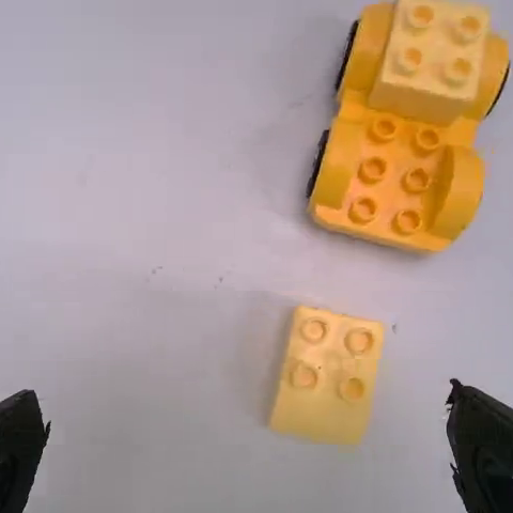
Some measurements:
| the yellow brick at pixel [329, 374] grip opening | 0.032 m. |
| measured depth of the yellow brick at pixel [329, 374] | 0.144 m. |
